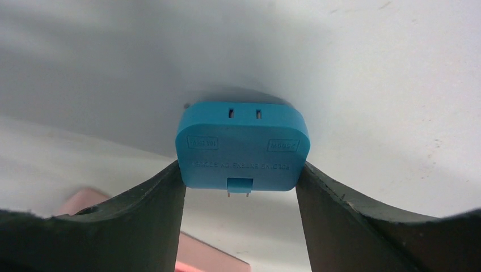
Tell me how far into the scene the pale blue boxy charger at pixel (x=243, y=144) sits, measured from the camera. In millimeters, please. 116 millimeters from the camera.
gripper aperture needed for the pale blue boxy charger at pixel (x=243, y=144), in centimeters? Maybe 6.4 centimeters.
